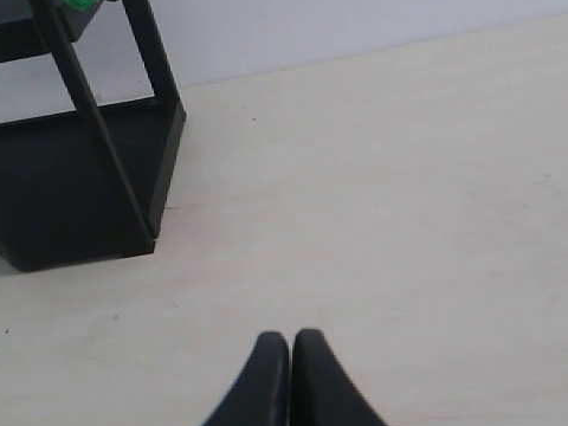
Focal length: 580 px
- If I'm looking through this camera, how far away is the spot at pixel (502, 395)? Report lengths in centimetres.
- ~28.7 centimetres
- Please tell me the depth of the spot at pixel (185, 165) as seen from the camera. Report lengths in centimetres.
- ~52.9 centimetres
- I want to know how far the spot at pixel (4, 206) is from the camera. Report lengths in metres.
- ~0.501 metres
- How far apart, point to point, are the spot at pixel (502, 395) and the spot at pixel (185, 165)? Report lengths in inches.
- ~13.3 inches
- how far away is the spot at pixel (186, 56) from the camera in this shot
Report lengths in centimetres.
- ~64.8 centimetres
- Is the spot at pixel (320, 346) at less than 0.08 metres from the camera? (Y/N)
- N
